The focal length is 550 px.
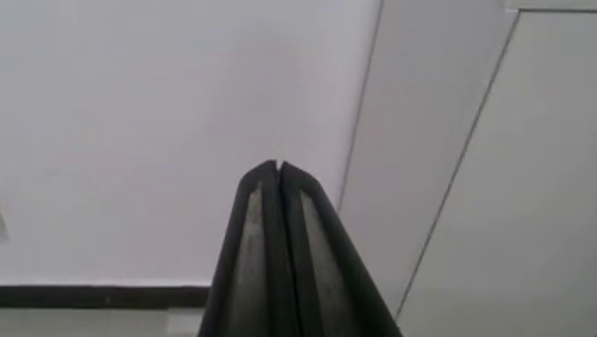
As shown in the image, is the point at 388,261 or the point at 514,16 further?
the point at 388,261

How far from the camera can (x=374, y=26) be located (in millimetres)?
760

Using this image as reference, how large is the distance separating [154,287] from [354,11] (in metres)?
0.675

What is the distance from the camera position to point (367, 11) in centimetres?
74.5

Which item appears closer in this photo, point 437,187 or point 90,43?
point 437,187

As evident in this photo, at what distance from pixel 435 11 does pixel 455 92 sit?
9.4 centimetres

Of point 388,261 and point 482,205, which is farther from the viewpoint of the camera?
point 388,261

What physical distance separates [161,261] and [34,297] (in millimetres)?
292

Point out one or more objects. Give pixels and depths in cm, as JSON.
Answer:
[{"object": "cabinet", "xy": [540, 215], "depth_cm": 56.4}]

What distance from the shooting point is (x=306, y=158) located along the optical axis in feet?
2.972

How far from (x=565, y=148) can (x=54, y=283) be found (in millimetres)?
954

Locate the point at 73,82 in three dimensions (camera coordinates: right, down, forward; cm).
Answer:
(-32.1, -12.3, 76.7)

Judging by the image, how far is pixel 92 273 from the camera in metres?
1.063

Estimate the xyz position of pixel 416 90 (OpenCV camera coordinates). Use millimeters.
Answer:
(122, -81, 610)

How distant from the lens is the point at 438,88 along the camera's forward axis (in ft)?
1.796

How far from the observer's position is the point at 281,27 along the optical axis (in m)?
0.748

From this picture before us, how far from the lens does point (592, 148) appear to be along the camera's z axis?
19.94 inches

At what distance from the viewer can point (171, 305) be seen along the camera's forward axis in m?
1.140
